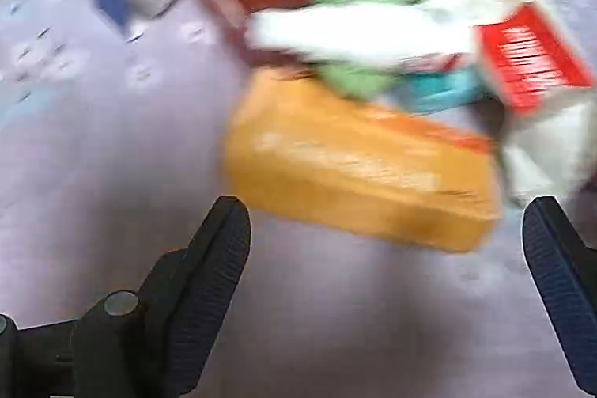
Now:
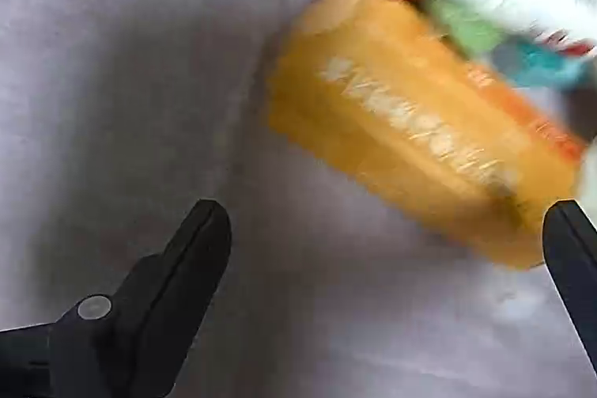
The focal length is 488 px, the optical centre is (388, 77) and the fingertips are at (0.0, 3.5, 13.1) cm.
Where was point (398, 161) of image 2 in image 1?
[339, 194]
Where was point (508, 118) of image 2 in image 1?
[412, 136]
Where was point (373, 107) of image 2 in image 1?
[306, 160]
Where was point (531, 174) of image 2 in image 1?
[449, 173]
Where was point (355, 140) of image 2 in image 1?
[300, 189]
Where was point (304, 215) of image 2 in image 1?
[278, 257]
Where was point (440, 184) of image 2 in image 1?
[376, 202]
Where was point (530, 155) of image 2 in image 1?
[443, 159]
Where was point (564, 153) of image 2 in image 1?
[471, 150]
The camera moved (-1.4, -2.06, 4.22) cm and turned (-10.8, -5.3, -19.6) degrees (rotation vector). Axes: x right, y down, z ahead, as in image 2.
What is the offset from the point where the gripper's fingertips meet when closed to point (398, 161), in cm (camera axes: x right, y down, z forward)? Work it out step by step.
Match in image 1: (339, 194)
Lens distortion: small
Without the rotation = (339, 194) rotated by (10.8, 5.3, 19.6) degrees = (364, 86)
Disparity in y = 86 - 161 = -75 px
Pixels from centre = 86 - 77 = 9 px
Depth = (focal length · move down - pixels from centre · move ahead) / disparity = (488 · (-2.06) - 9 · 4.22) / (-75) = (-1005.28 - 37.98) / (-75) = -1043.26 / (-75) = 13.9 cm
Right of the camera = (x - centre x) · depth / focal length = (398 - 388) · 13.9 / 488 = 0.3 cm
Down from the camera = (y - centre y) · depth / focal length = (161 - 77) · 13.9 / 488 = 2.4 cm
Offset = (right, down, depth) - fingertips = (0.3, 2.4, 13.9) - (0.0, 3.5, 13.1) = (0.3, -1.1, 0.8) cm
Would the fingertips close on that exact spot? maybe
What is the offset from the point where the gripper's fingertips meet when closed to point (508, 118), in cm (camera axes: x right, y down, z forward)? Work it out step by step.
Match in image 1: (412, 136)
Lens distortion: small
Without the rotation = (412, 136) rotated by (10.8, 5.3, 19.6) degrees = (451, 58)
Disparity in y = 58 - 118 = -60 px
Pixels from centre = 58 - 77 = -19 px
Depth = (focal length · move down - pixels from centre · move ahead) / disparity = (488 · (-2.06) - (-19) · 4.22) / (-60) = (-1005.28 - (-80.18)) / (-60) = -925.1 / (-60) = 15.4 cm
Right of the camera = (x - centre x) · depth / focal length = (508 - 388) · 15.4 / 488 = 3.8 cm
Down from the camera = (y - centre y) · depth / focal length = (118 - 77) · 15.4 / 488 = 1.3 cm
Offset = (right, down, depth) - fingertips = (3.8, 1.3, 15.4) - (0.0, 3.5, 13.1) = (3.8, -2.2, 2.3) cm
Would the fingertips close on that exact spot? no
